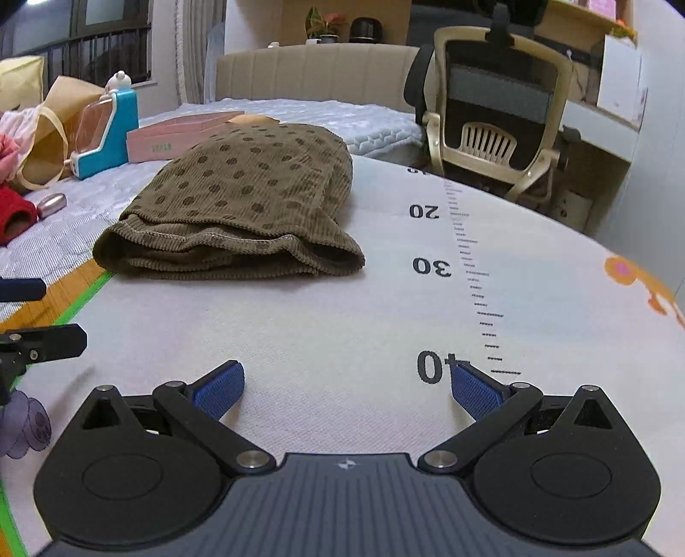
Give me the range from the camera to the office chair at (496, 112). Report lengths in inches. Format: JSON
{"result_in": 33.0}
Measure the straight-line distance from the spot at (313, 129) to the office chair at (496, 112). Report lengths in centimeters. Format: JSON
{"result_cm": 84.9}
